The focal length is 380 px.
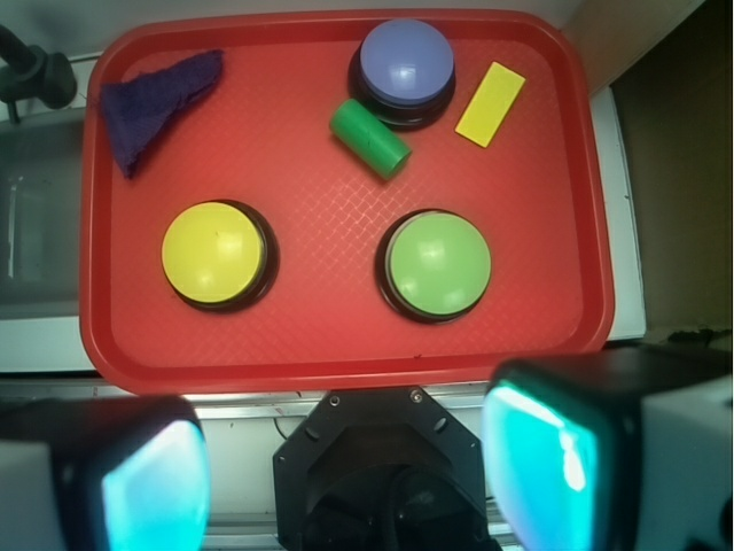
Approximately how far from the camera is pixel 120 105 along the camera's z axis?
28.6cm

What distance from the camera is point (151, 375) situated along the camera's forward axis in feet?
0.93

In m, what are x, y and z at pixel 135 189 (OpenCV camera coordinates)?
(-0.172, -0.074, 0.299)

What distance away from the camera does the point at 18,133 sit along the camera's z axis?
0.989 feet

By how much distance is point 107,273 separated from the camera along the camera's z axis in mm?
291

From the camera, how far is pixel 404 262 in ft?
0.88

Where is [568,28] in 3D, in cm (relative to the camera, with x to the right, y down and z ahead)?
(19.4, -22.3, 31.0)

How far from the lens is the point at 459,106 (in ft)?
1.02

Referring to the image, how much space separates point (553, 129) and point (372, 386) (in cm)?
26.3

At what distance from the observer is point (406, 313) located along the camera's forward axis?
286mm

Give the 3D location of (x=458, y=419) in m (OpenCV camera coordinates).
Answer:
(0.084, 0.107, 0.288)

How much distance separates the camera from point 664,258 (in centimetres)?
28.4

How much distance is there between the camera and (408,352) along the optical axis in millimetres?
295

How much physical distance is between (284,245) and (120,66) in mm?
211

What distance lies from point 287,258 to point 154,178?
12.7 cm

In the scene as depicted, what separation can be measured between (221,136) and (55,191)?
0.15m

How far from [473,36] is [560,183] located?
0.15 metres

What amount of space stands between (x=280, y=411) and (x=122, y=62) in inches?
12.57
